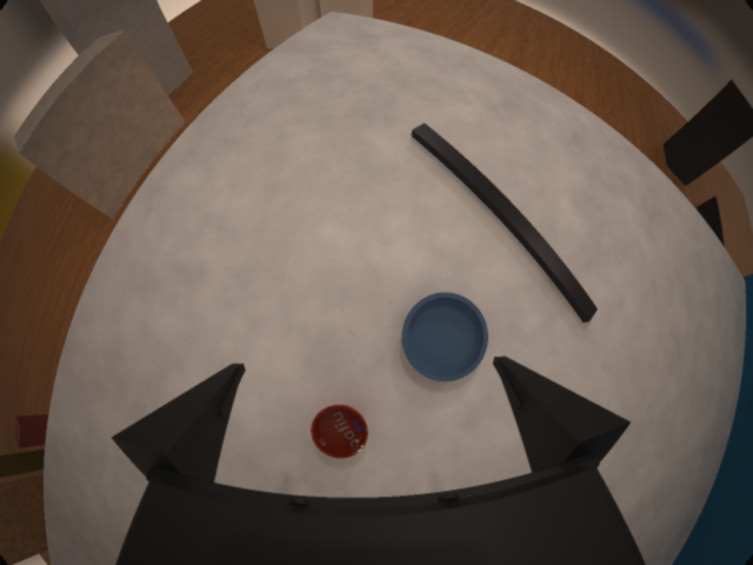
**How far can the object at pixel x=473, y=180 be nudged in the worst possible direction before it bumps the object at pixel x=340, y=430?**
8 inches

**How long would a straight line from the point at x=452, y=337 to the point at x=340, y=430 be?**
5 inches

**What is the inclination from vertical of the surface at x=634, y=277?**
90 degrees

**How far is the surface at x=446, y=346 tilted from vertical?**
90 degrees

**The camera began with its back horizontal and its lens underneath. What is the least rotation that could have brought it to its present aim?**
14 degrees

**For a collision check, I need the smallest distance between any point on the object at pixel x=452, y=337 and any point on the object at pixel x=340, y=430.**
2 inches

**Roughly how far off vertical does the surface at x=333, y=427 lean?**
90 degrees

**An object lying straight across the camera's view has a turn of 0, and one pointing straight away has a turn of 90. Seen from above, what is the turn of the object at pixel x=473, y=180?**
50 degrees

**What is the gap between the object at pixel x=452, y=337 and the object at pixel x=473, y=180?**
3 inches

